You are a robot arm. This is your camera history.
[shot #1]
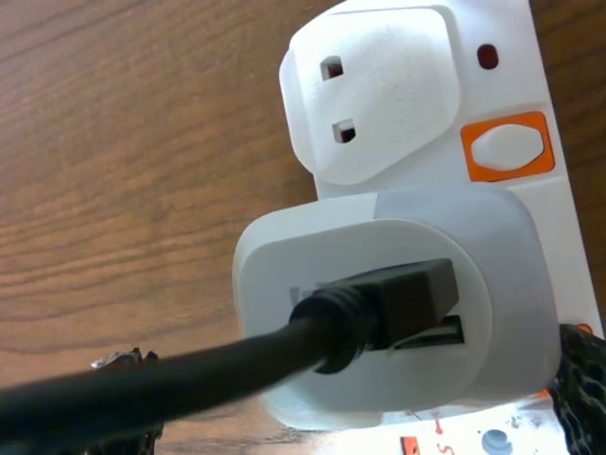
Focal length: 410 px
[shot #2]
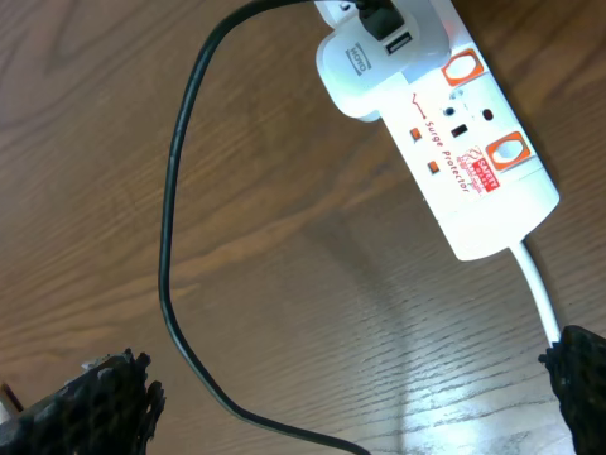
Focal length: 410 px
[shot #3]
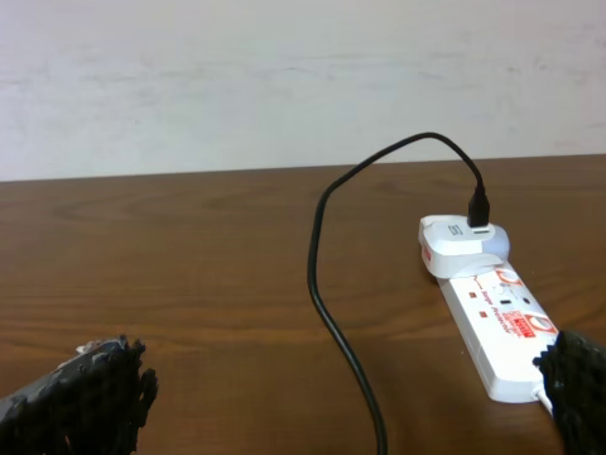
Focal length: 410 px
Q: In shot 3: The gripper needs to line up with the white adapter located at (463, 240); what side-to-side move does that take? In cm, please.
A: Looks like 10.7 cm right.
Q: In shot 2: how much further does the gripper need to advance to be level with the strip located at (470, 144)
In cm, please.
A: Looks like 15.7 cm.
